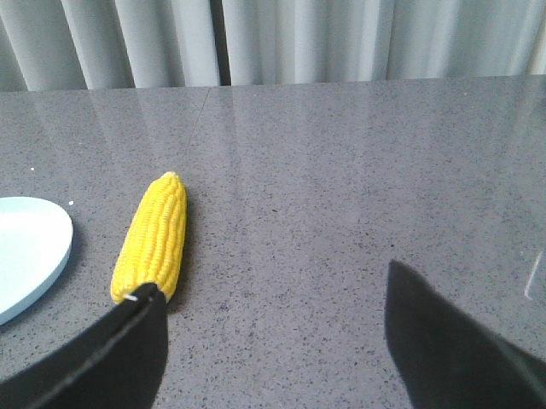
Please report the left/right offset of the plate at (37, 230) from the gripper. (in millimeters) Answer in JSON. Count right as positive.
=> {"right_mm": -242}
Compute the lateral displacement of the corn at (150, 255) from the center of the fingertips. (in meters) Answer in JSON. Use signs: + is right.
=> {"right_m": -0.101}
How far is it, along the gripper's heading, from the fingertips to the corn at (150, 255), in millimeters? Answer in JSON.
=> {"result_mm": 202}
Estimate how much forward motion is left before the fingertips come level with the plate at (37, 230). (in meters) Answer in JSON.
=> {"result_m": 0.291}
